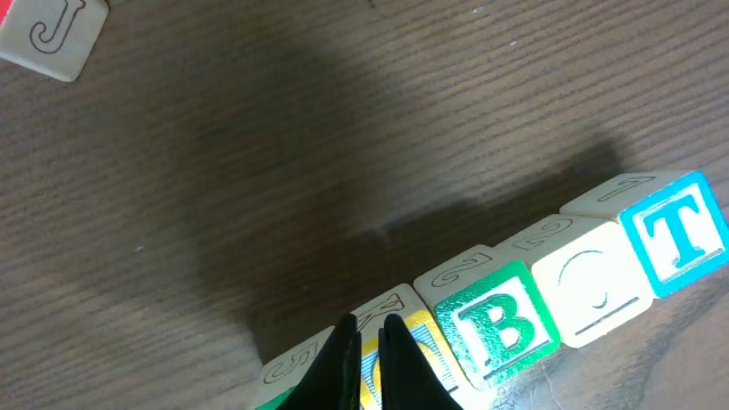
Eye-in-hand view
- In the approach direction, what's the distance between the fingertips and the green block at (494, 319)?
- About 1.0 cm.
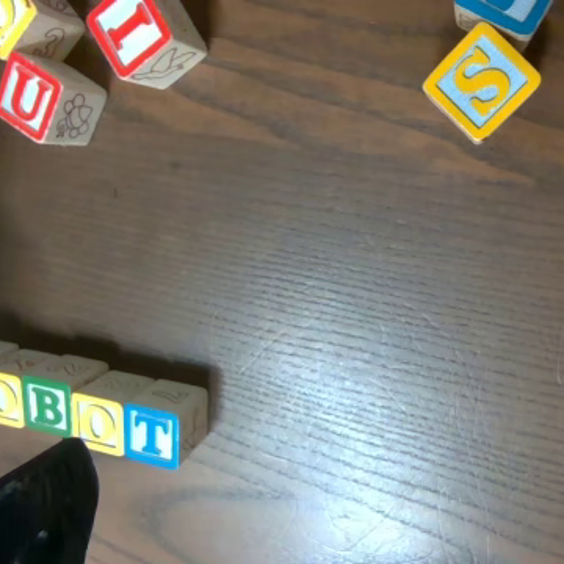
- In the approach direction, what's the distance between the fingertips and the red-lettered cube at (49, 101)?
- About 15.6 cm.
